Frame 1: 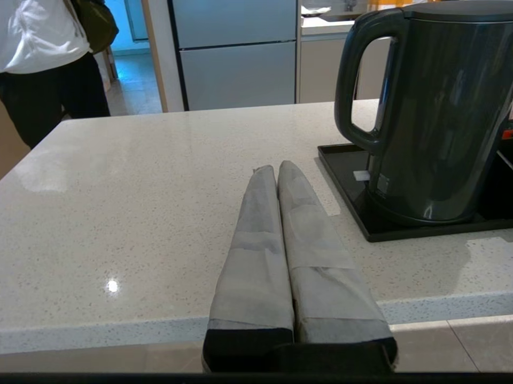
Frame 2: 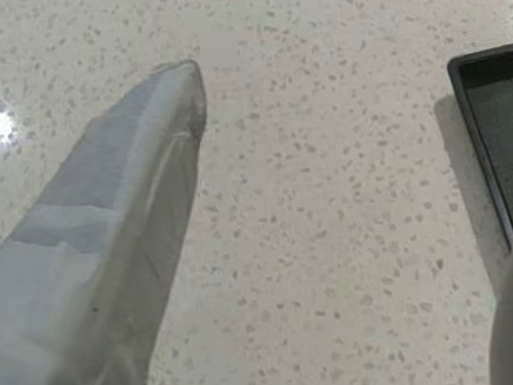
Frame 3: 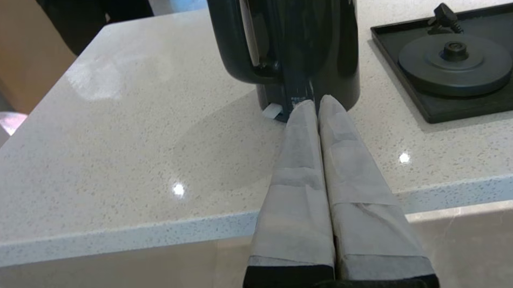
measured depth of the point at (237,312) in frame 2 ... 29.3 cm
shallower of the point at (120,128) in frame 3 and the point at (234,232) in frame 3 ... the point at (234,232) in frame 3
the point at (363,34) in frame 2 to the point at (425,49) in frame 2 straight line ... 3.0 cm
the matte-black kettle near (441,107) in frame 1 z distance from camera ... 36.4 cm
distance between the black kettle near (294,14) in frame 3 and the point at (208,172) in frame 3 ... 19.5 cm
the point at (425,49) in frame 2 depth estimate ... 33.0 cm
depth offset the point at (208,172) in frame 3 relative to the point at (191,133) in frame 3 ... -6.2 cm
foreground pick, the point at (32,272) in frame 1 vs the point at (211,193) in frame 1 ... the point at (32,272) in frame 1
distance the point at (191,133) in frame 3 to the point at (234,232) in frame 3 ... 15.8 cm
